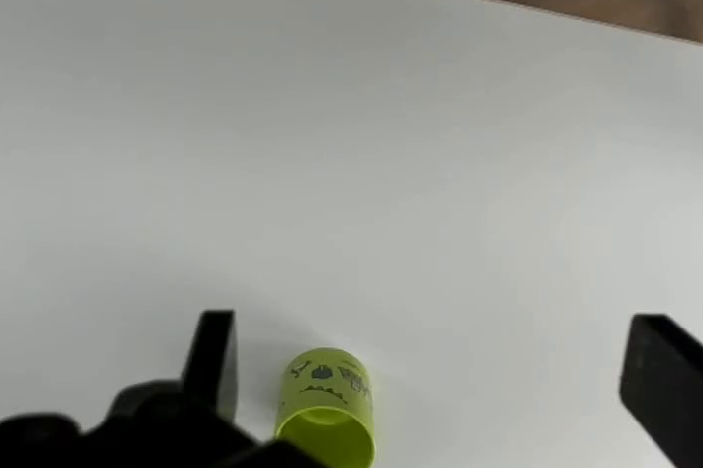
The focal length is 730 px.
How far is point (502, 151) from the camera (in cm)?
59.4
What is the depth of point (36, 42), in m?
0.585
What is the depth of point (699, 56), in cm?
55.8
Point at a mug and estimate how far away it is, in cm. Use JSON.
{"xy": [328, 388], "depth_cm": 60.6}
